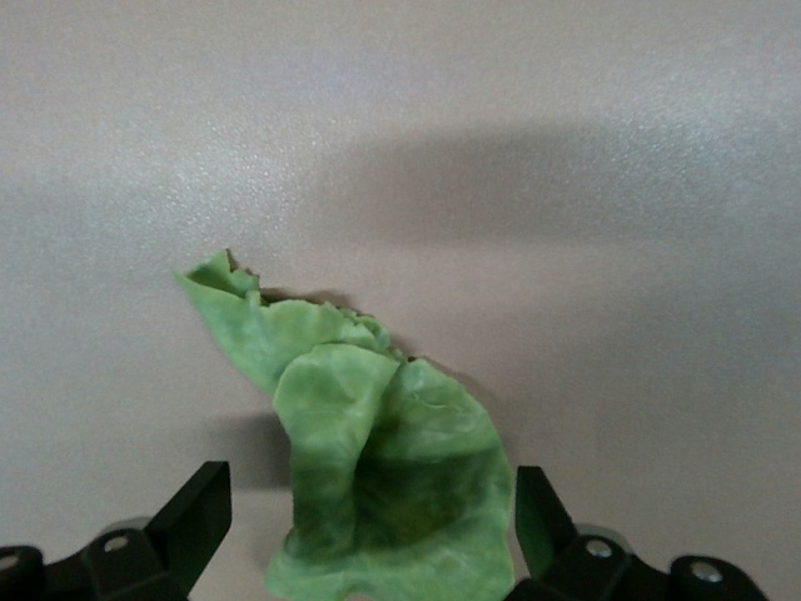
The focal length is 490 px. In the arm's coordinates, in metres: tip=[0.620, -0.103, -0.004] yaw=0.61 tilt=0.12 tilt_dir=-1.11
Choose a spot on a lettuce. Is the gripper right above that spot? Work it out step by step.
Lettuce: at (376, 476)
Spot straight below the gripper: (374, 489)
Gap right in the picture ≈ 0.002 m
Gap up in the picture ≈ 0.012 m
Picture right, in the arm's axes = (cos(yaw), sin(yaw)) = (cos(0.61), sin(0.61)) = (0.820, 0.573)
Picture up, in the arm's axes = (-sin(yaw), cos(yaw)) = (-0.573, 0.820)
Move = gap right · picture right + gap up · picture up = 0.002 · (0.820, 0.573) + 0.012 · (-0.573, 0.820) = (-0.005, 0.011) m
New position = tip + move = (0.620, -0.103) + (-0.005, 0.011) = (0.615, -0.092) m
Length of the move = √((-0.005)² + 0.011²) = 0.012 m
Lined up (within 0.02 m)? 0.012 < 0.02, so yes
